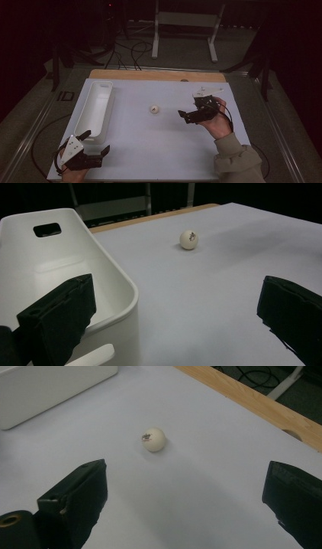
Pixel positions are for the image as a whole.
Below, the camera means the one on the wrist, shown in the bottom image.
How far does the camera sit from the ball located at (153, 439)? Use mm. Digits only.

288

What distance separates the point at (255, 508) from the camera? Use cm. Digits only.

27.1

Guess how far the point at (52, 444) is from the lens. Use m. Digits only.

0.323

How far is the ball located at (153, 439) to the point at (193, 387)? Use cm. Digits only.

19.8

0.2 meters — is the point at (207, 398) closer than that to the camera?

Nope.

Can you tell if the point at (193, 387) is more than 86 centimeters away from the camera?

Nope.

